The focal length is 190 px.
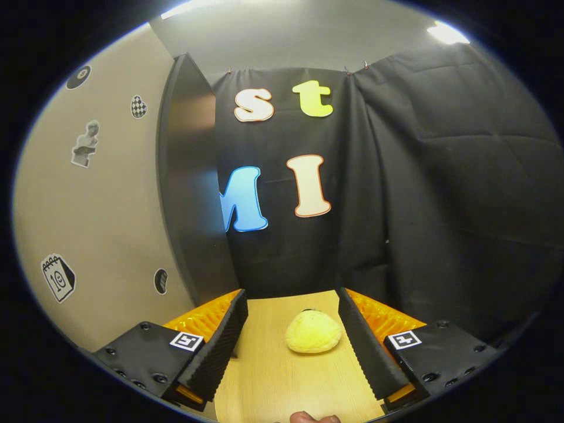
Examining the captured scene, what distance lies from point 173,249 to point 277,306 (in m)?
0.571

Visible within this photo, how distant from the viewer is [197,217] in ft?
1.315

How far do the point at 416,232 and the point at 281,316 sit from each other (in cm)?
64.6

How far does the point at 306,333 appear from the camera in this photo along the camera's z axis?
41.8cm

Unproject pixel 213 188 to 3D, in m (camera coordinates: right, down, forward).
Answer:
(-0.211, -0.081, 0.545)

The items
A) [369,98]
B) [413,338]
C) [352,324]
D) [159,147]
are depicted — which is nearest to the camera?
[413,338]

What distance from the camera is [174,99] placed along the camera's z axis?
258 millimetres

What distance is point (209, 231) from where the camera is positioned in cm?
46.4

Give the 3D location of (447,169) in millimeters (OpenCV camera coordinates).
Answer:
(583, -177, 455)

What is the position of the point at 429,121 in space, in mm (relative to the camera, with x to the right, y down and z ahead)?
(567, -408, 480)

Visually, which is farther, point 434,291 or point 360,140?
point 360,140

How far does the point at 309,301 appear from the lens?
0.705m

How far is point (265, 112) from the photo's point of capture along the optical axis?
31.47 inches

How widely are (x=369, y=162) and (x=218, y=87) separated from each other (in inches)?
35.47

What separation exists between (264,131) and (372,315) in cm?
88.3

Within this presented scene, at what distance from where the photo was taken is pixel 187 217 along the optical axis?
0.348 meters

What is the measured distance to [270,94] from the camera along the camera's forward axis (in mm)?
802

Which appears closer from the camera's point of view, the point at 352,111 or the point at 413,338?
the point at 413,338

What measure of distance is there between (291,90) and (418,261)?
1.109 m

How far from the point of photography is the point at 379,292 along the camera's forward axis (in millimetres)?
733

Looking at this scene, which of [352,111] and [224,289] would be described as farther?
[352,111]

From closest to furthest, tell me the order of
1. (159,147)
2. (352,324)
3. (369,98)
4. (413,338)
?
(413,338) < (352,324) < (159,147) < (369,98)

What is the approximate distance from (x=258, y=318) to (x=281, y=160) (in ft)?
2.515
